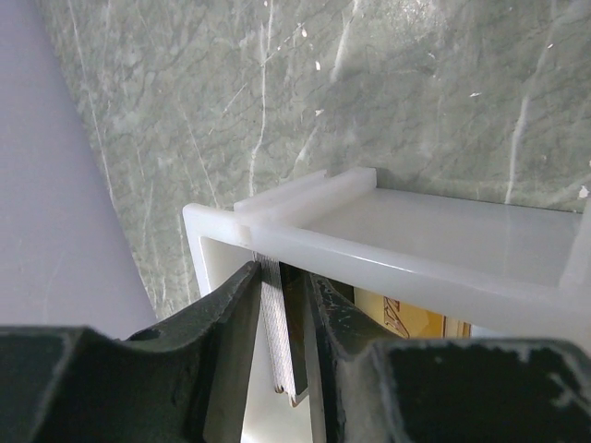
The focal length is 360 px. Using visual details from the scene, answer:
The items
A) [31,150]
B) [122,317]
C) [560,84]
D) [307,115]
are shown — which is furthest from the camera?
[122,317]

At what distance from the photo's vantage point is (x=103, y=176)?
38.6cm

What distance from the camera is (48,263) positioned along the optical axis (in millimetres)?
365

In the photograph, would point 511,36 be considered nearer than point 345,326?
No

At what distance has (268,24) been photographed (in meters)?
0.178

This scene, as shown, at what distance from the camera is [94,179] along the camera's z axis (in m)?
0.395

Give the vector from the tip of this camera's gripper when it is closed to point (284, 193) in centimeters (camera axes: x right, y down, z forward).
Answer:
(-0.5, -3.1, -0.6)

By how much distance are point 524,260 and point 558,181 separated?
1.76 inches

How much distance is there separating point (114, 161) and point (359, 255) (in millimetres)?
332

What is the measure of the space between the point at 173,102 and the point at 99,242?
22.1cm

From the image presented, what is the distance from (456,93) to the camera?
133 mm

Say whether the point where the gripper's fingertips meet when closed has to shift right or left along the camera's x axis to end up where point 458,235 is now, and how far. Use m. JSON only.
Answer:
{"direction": "right", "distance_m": 0.050}

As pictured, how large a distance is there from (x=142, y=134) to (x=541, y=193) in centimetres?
28.1

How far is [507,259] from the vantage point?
0.317ft

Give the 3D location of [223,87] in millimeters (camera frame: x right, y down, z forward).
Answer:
(-42, -81, 214)

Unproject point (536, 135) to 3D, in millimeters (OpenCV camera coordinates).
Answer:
(82, -30, 121)

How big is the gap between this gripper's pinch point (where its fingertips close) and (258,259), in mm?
19

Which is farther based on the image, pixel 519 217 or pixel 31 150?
pixel 31 150

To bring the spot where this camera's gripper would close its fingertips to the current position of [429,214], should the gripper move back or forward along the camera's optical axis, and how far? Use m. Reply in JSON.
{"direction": "back", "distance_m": 0.018}

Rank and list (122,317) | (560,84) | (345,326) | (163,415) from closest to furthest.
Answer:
(163,415) → (345,326) → (560,84) → (122,317)

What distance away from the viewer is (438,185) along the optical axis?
0.489ft

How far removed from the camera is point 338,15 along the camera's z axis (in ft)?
0.500

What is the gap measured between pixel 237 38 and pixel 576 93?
15.6cm

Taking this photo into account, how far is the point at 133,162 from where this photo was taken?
1.074 ft

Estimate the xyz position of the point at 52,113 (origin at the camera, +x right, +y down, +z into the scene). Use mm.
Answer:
(-251, -115, 370)

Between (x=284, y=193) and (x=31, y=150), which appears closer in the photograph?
(x=284, y=193)

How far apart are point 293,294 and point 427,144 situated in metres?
0.082
